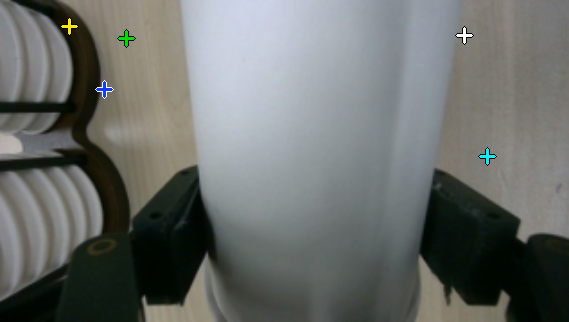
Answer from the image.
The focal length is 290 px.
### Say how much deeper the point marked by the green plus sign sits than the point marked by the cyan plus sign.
My estimate is 5.1 cm.

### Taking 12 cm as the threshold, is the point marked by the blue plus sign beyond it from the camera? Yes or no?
yes

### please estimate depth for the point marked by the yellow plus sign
Estimated at 19.1 cm.

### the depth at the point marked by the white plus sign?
13.6 cm.

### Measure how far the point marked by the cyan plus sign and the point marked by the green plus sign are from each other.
That's roughly 22.3 cm.

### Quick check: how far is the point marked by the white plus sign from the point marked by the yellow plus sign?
It comes to 23.6 cm.

